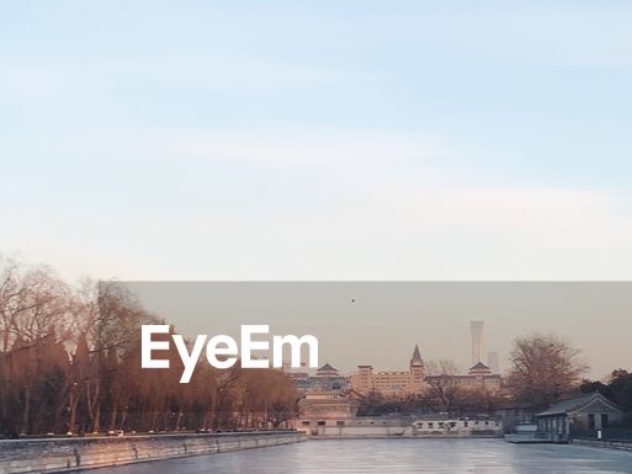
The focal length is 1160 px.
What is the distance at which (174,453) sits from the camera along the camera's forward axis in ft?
245

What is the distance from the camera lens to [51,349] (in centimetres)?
6863

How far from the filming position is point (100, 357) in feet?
254

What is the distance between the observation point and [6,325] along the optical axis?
6761cm

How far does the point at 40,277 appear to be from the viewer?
7099cm

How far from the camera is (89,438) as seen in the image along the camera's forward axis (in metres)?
60.4

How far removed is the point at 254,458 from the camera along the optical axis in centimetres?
7714
